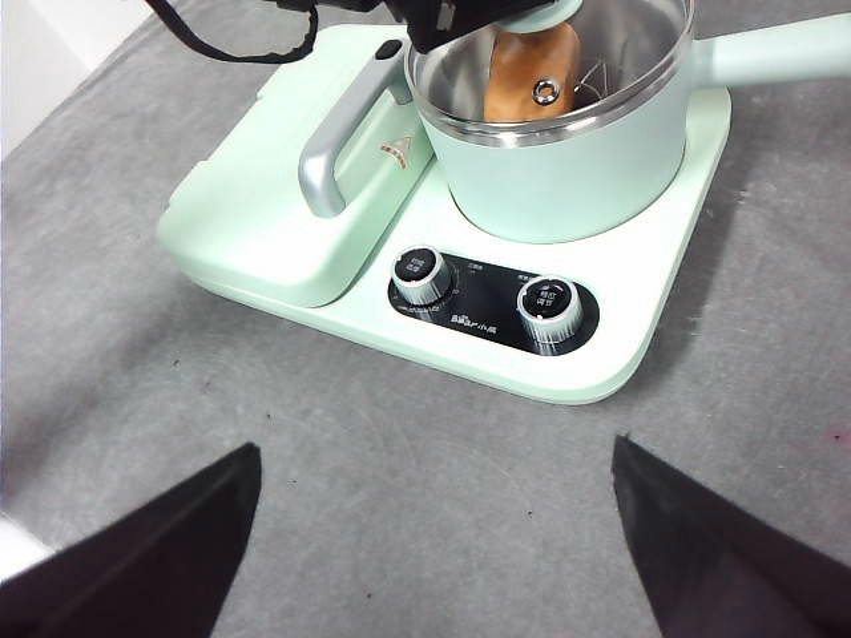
find the forward offset of the potato at (531, 69) from the fingertips along the approach axis -> Looks like 25.1 centimetres.
Which way is the potato at (531, 69) from the fingertips, left or right, and how far? -> It comes to 5.1 centimetres to the right.
How far is the potato at (531, 69) displaced vertically from the end effector's aim, in the end effector frame? -> Move 7.9 centimetres up.
